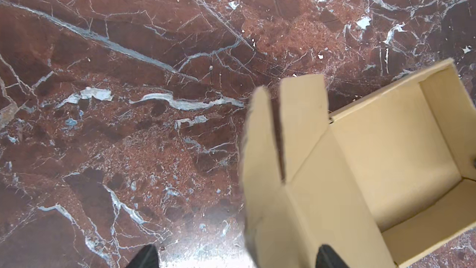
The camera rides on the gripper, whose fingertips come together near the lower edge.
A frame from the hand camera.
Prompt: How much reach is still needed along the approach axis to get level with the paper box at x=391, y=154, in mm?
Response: I'd say 190 millimeters.

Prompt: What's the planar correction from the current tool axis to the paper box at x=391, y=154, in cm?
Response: Move the gripper 19.1 centimeters to the right and 8.7 centimeters down.

